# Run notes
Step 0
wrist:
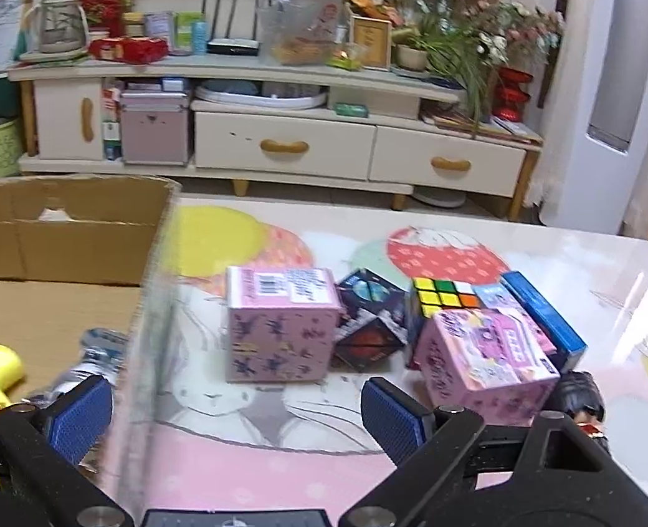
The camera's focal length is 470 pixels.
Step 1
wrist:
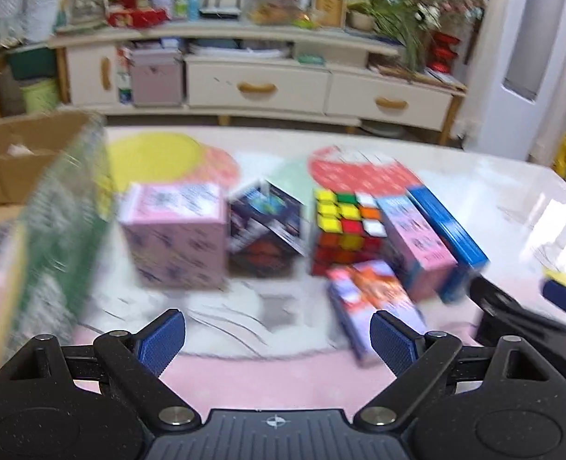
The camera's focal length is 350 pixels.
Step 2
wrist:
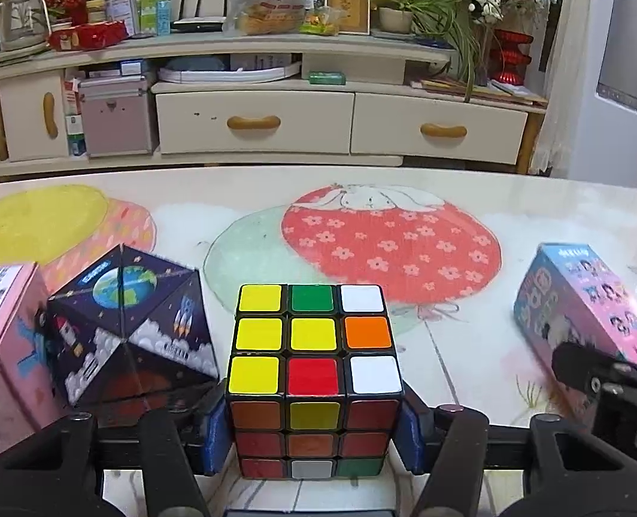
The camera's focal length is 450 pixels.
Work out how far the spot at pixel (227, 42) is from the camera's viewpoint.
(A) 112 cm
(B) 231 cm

A

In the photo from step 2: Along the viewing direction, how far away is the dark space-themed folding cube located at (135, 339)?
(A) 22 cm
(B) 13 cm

B

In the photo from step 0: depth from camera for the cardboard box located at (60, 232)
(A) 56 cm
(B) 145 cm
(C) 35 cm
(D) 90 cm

C

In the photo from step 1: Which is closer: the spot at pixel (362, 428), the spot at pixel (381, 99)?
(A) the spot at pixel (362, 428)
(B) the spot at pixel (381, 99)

A

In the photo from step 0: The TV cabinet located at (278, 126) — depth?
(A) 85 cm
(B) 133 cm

B

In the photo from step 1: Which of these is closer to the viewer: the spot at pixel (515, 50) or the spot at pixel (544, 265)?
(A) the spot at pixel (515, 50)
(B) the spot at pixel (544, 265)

B

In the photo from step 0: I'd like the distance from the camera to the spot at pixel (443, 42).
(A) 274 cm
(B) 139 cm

B

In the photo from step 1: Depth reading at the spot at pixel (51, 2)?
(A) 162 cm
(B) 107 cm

B

